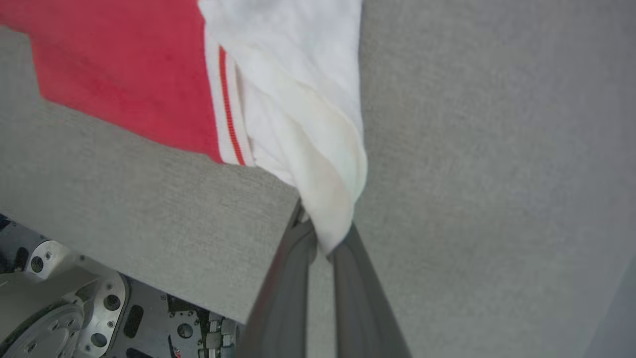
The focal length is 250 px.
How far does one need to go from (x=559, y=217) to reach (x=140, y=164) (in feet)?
1.036

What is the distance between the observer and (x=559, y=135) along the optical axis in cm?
18.4

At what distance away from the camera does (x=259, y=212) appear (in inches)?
6.46

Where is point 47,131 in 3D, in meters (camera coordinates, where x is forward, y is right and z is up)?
(0.153, -0.180, 0.030)

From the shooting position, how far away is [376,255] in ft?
0.569

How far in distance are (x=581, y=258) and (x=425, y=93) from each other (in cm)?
19.4

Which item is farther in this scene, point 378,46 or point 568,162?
point 568,162

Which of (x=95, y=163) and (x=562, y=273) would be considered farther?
(x=562, y=273)

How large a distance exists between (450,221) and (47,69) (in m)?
0.303

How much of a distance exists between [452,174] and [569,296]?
151mm

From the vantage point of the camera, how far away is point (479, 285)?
181mm

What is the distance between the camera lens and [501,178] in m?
0.179

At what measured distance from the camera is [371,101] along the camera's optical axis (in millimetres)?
166

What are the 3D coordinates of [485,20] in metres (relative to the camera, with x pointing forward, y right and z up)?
(0.172, 0.123, 0.114)

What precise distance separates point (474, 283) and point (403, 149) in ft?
0.383

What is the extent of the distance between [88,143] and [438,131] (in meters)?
0.239

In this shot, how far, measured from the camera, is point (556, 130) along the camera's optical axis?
0.184 metres

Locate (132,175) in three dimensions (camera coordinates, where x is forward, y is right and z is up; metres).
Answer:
(0.159, -0.123, 0.001)

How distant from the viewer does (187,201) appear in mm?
162

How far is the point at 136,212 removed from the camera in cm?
16.2
